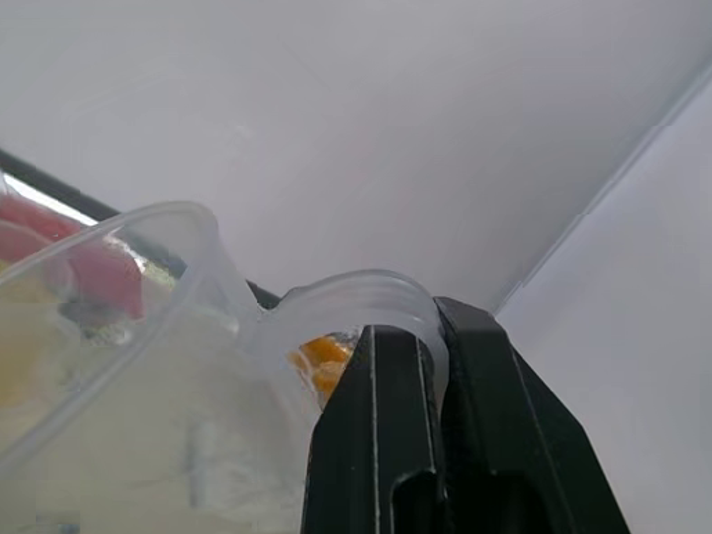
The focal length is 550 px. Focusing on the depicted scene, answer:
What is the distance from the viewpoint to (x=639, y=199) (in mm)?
602

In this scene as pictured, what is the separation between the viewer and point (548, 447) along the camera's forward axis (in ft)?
0.21

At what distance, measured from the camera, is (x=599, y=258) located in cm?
61.7

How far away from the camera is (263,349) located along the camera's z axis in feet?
0.32

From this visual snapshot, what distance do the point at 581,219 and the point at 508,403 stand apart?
0.64 m

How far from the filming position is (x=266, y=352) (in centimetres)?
9.7

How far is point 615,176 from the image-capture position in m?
0.64

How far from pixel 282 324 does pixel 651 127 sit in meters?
0.65

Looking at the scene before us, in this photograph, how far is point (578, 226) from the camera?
0.65 m

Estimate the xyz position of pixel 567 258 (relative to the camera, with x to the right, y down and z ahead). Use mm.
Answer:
(250, -10, 655)

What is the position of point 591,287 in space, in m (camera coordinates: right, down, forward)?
(0.261, 0.023, 0.613)

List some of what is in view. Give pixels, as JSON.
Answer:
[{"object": "clear lid", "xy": [111, 404]}]

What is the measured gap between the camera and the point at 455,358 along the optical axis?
76 millimetres
